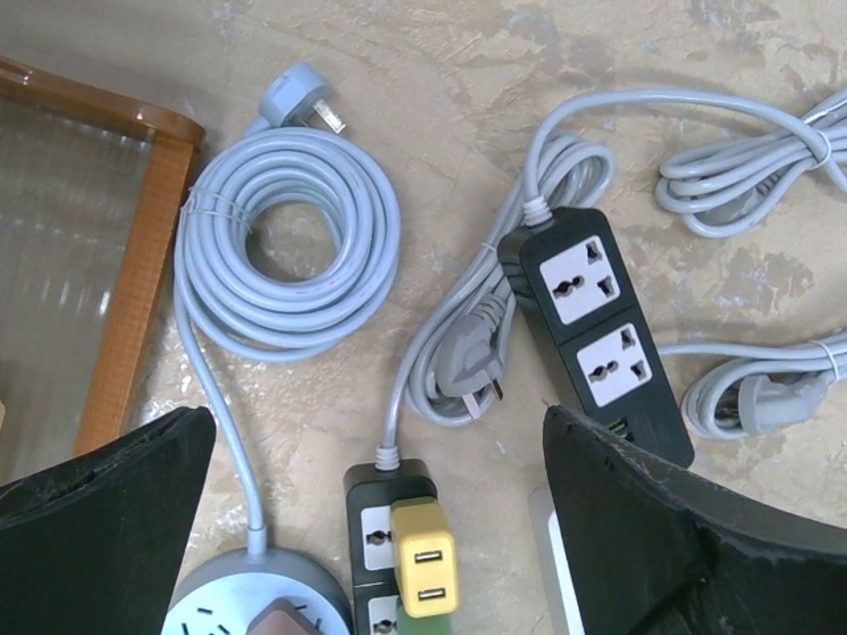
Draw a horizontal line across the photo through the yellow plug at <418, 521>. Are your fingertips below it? no
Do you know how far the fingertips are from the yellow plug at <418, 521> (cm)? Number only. 14.0
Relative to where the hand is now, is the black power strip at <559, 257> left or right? right
